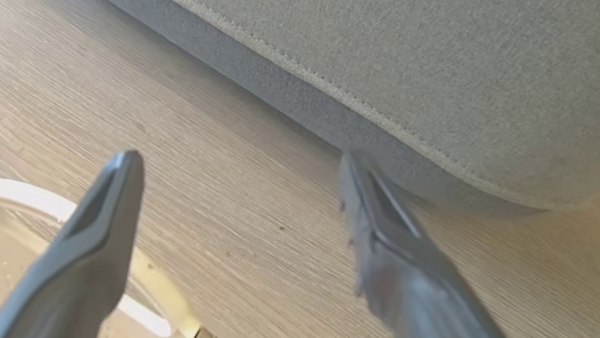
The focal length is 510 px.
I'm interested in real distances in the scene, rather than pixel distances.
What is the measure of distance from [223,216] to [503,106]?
0.727ft

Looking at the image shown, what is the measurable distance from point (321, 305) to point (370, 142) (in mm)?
129

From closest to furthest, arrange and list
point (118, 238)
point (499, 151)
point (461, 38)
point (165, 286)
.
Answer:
point (118, 238) < point (165, 286) < point (461, 38) < point (499, 151)

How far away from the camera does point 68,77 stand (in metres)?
0.426

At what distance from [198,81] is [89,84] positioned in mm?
99

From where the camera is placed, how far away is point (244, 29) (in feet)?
1.134

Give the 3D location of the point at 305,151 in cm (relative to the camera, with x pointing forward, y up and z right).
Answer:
(46.9, 1.7, 0.4)

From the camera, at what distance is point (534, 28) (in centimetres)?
25.9

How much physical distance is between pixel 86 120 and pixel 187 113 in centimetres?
8.7

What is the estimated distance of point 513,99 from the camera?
0.292 m

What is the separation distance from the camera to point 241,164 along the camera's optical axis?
0.438m

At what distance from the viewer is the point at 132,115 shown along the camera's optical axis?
42.8cm

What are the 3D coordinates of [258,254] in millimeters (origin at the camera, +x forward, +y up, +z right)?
(403, -66, -33)

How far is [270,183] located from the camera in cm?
43.9

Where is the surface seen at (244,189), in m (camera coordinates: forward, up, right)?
(0.427, -0.017, -0.048)

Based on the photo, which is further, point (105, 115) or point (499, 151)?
point (105, 115)

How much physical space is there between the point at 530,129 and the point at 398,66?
8.3 centimetres

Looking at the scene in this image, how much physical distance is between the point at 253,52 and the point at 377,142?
0.363 feet

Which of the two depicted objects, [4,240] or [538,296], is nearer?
[4,240]

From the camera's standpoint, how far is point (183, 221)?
1.296 feet

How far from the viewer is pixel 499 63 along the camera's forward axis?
0.919 ft

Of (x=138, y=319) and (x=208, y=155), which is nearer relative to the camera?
(x=138, y=319)

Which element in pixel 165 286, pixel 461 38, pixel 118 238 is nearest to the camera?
pixel 118 238
